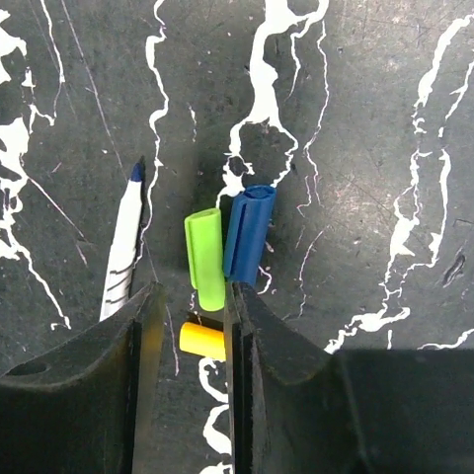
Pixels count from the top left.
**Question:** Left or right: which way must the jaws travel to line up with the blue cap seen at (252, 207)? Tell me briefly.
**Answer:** Looks like right.

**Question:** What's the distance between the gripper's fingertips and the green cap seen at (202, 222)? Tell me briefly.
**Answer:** Close to 2.6 cm.

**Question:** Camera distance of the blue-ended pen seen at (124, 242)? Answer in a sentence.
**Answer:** Its depth is about 16.8 cm.

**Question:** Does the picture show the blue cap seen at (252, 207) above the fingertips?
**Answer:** Yep.

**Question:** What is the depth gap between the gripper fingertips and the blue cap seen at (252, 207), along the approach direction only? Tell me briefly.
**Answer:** Roughly 2.2 cm.

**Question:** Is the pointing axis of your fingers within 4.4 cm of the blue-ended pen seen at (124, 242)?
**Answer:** yep

